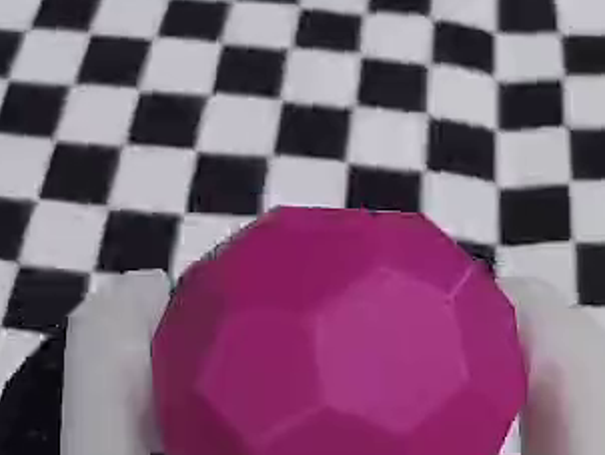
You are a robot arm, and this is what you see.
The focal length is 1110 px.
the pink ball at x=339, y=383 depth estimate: 0.091 m.
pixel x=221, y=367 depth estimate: 0.096 m.
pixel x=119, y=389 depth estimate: 0.106 m.
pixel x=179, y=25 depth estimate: 0.320 m.
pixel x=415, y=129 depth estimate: 0.298 m.
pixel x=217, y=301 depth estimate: 0.101 m.
